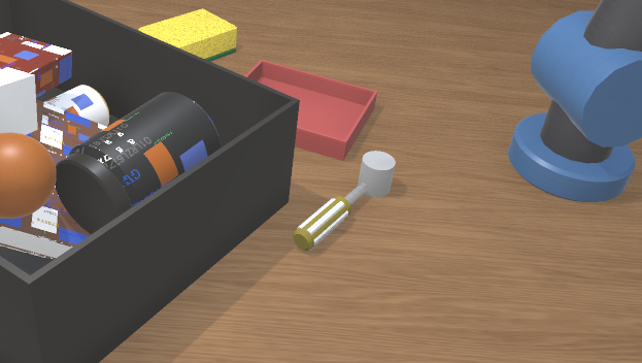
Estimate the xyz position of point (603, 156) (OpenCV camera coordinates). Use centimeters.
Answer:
(30.9, -2.8, 78.8)

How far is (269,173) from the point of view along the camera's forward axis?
26.29 inches

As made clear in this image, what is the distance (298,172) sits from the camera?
773 millimetres

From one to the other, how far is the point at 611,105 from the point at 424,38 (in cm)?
40.8

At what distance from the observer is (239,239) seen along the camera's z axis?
67.1 centimetres

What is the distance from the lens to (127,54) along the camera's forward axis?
29.60 inches

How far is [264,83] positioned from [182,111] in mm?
299

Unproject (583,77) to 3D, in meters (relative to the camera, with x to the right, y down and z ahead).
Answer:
(0.263, -0.104, 0.719)

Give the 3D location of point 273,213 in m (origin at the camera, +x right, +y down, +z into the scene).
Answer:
(-0.047, 0.032, 0.712)

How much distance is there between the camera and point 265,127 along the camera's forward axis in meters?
0.624

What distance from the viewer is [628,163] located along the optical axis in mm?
797

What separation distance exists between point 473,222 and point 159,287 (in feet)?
1.080

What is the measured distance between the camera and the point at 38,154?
0.547 metres

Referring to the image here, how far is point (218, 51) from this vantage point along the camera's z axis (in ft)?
3.114

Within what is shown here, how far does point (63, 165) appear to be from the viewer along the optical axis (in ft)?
1.889
